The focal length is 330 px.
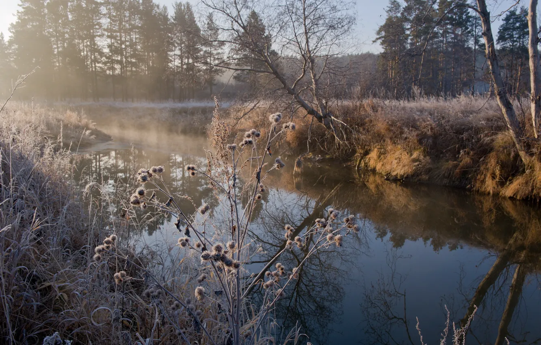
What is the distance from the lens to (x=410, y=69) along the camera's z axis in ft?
66.1

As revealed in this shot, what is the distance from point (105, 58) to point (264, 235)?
31873mm

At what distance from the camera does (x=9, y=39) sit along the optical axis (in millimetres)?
28484

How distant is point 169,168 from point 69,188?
5428 mm

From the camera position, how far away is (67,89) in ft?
101

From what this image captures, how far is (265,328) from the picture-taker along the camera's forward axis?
3.29 m

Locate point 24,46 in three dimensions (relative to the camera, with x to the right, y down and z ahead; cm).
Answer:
(-2014, -1038, 2739)

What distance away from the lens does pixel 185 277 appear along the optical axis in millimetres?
3588

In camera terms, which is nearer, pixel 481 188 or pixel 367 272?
pixel 367 272

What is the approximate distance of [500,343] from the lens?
10.2 ft

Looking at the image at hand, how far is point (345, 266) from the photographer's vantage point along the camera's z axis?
4586 mm

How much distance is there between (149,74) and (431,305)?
34285 millimetres

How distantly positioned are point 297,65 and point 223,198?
6.34 meters

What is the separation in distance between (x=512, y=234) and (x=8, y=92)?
32374 millimetres

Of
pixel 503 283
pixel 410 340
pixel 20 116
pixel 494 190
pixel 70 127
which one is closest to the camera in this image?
pixel 410 340

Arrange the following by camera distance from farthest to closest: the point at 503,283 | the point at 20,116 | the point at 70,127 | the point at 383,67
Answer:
the point at 383,67
the point at 70,127
the point at 20,116
the point at 503,283

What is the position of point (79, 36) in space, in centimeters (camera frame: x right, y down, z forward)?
(-1640, -1172, 2872)

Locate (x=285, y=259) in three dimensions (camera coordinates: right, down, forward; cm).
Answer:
(21, 122, 466)

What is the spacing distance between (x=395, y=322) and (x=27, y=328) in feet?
10.7

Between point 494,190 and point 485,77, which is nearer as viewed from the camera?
point 494,190

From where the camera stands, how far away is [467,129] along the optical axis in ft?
28.8

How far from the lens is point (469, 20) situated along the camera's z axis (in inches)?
926

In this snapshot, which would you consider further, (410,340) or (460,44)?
(460,44)
